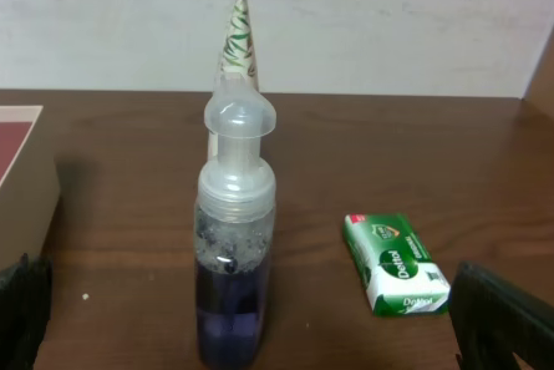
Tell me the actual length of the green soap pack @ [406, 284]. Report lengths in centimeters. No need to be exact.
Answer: 8 centimeters
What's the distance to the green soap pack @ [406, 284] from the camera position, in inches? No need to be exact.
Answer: 11 inches
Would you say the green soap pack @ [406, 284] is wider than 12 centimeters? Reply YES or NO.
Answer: NO
